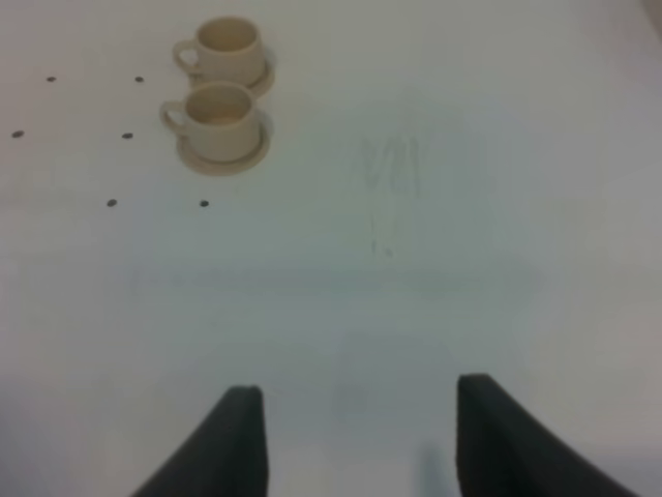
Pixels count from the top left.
* **point [576, 49] camera distance:** 623 mm
* **shallower of point [581, 150] and point [399, 300]:** point [399, 300]
* **the cups at [218, 113] depth estimate:** 530 mm
